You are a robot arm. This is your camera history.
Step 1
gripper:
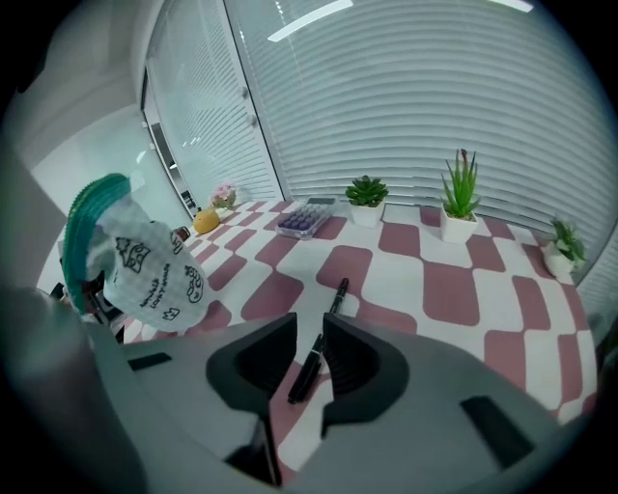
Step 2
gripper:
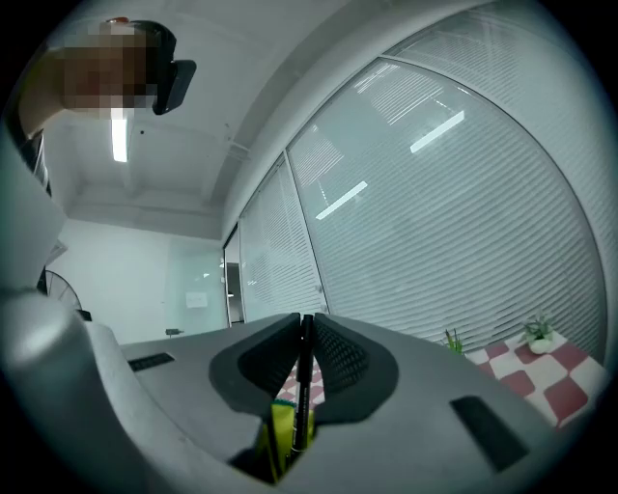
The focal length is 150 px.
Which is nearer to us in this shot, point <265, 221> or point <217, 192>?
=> point <265, 221>
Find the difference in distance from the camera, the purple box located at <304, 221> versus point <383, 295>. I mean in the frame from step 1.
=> 124 mm
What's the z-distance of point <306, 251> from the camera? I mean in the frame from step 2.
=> 812 mm
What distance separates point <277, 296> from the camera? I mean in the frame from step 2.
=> 963 mm
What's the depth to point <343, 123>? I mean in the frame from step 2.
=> 713 mm
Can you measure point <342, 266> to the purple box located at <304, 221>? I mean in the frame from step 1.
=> 119 mm
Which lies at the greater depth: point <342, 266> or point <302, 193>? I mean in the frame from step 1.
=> point <302, 193>
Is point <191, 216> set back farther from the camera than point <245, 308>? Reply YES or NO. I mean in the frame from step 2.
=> YES
